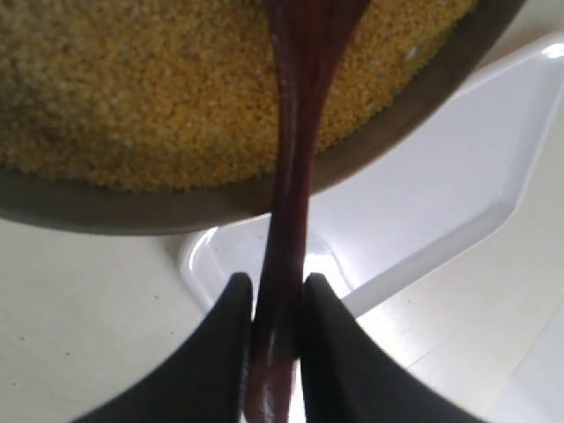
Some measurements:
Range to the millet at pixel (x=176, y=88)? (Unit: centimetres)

9.3 centimetres.

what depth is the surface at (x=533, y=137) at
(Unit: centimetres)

31.7 centimetres.

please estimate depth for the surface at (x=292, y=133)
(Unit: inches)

4.0 inches.

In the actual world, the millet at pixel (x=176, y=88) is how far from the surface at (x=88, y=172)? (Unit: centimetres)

2.7 centimetres.

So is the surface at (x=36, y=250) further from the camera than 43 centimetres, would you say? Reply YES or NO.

NO.

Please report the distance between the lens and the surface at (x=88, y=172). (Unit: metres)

0.097 metres.

